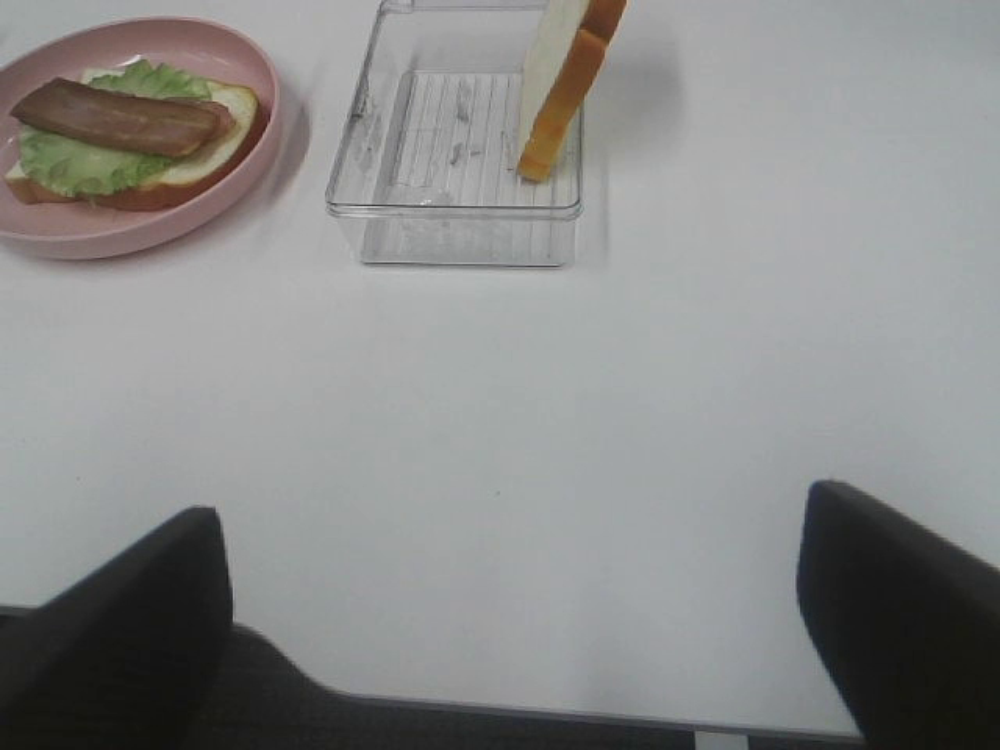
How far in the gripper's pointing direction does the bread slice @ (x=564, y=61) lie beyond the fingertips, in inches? ~12.3in.
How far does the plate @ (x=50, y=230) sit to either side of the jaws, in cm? Left 24.9cm.
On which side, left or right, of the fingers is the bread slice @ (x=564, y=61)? Right.
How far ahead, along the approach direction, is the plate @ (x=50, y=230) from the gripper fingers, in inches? ~13.7in.
